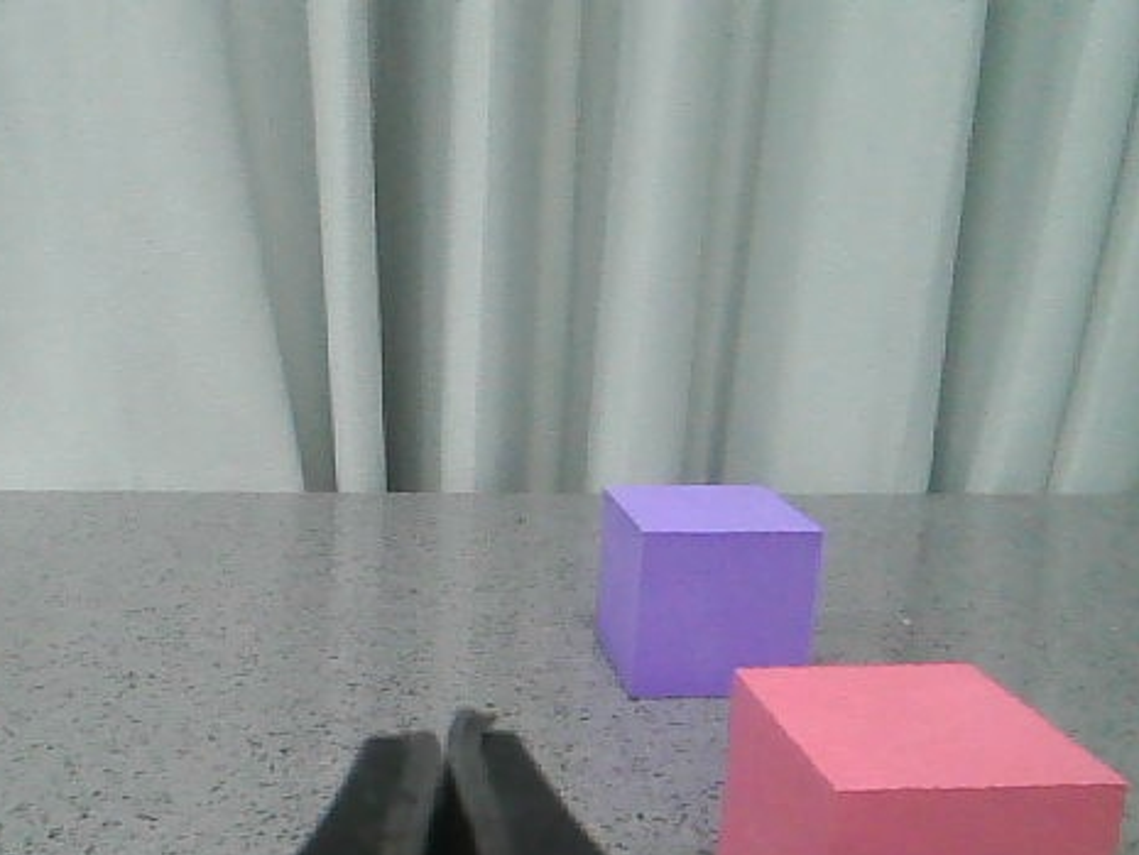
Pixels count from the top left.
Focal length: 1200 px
If depth is the z coordinate along the optical axis, pointing away from the lens, is the depth of the pink-red cube at pixel (917, 834) higher than that of the purple cube at pixel (711, 569)?
no
Using clock directions with 12 straight ahead, is the pink-red cube at pixel (917, 834) nearer 9 o'clock or 3 o'clock for someone in front of the camera facing it?
9 o'clock
